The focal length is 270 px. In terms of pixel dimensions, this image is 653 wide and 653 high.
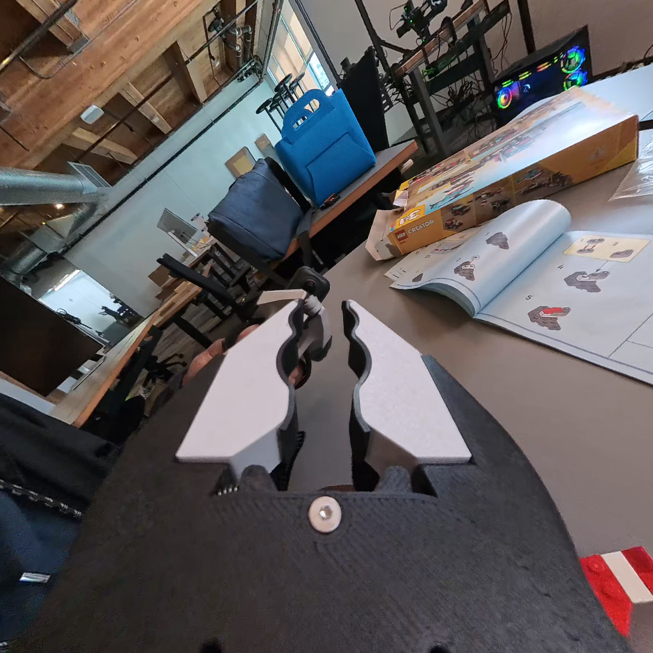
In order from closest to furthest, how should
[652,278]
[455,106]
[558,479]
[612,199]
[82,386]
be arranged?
1. [558,479]
2. [652,278]
3. [612,199]
4. [82,386]
5. [455,106]

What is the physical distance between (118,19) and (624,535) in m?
5.312

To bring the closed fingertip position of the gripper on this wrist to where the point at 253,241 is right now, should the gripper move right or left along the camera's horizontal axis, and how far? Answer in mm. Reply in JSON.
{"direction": "left", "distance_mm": 243}

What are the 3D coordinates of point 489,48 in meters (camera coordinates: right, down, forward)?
(1.336, -2.276, 2.240)

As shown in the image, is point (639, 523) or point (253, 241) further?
point (253, 241)

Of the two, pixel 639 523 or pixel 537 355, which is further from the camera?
pixel 537 355

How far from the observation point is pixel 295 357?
109 mm

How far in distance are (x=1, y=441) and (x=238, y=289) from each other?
165.10 inches

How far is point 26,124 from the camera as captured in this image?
323.4 centimetres

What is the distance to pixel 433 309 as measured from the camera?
1.013 ft

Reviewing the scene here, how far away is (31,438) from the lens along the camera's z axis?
266 mm

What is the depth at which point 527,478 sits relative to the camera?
0.201ft

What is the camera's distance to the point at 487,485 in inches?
2.35

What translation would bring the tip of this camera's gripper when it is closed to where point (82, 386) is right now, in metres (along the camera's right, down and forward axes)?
(-1.464, 0.373, 1.493)

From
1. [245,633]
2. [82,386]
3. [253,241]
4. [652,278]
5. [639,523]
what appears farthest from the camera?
[82,386]

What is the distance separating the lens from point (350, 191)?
992mm

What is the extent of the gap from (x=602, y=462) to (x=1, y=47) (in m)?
5.228

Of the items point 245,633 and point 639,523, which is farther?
point 639,523

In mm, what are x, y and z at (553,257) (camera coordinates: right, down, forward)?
(212, -64, 256)

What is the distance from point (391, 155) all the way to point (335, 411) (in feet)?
3.407

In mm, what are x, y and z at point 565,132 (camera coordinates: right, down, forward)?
(272, -221, 312)

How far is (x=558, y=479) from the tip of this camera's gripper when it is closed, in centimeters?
16.7

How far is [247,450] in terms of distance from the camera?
6.5 centimetres

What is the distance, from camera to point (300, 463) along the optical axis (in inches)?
10.69

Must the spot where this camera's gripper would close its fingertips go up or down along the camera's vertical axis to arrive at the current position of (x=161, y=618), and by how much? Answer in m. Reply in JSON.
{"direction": "down", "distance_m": 0.056}

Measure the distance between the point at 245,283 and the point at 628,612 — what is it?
195.1cm

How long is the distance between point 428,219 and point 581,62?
2.385m
